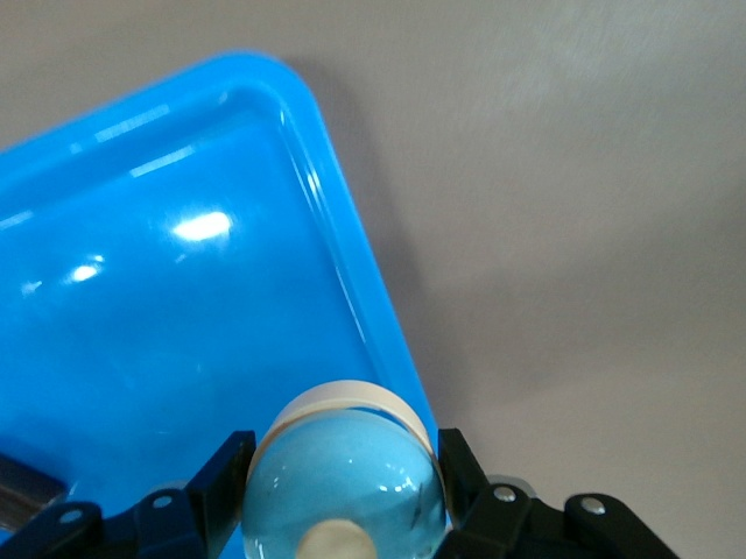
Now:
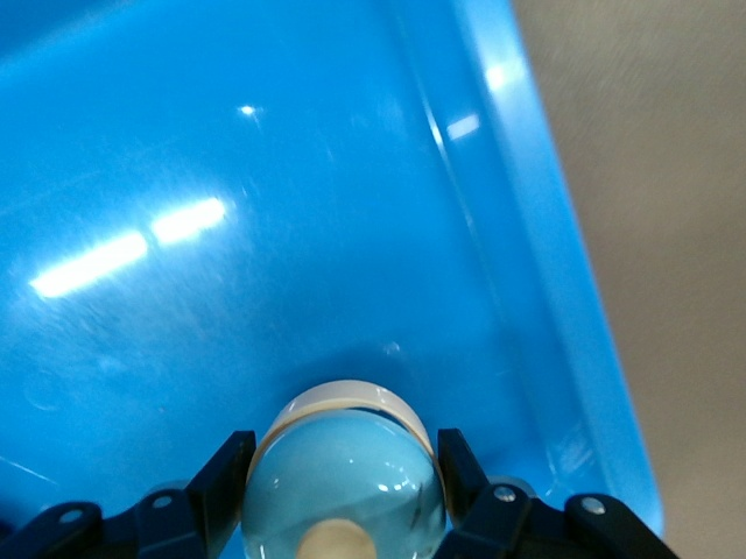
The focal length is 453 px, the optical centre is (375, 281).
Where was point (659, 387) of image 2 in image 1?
[475, 409]
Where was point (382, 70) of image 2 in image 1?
[293, 214]
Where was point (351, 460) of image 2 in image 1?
moved
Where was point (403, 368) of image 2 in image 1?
hidden
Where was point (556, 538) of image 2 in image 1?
on the gripper
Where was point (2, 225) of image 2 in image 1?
[65, 296]
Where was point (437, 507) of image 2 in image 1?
moved
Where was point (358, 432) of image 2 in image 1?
moved
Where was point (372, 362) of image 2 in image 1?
[292, 387]
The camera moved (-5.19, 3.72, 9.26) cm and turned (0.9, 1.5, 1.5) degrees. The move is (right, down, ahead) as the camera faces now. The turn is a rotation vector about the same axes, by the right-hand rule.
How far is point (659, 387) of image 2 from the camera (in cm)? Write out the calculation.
Same point in image 1: (475, 409)
Lens distortion: small
Corrected for the turn = (475, 409) rotated by (-0.9, -1.5, -1.5) degrees = (466, 413)
Disparity in x = 466 - 659 = -193 px
Pixels from centre = 466 - 375 = 91 px
Depth = (focal length × move right - pixels from centre × move ahead) / disparity = (453 × (-5.19) - 91 × 9.26) / (-193) = (-2351.07 - 842.66) / (-193) = -3193.73 / (-193) = 16.5 cm
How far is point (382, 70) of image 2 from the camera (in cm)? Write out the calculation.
Same point in image 1: (293, 214)
Lens distortion: small
Corrected for the turn = (293, 214) rotated by (-0.9, -1.5, -1.5) degrees = (279, 223)
Disparity in y = 223 - 70 = 153 px
Pixels from centre = 223 - 281 = -58 px
Depth = (focal length × move down - pixels from centre × move ahead) / disparity = (453 × 3.72 - (-58) × 9.26) / 153 = (1685.16 - (-537.08)) / 153 = 2222.24 / 153 = 14.5 cm
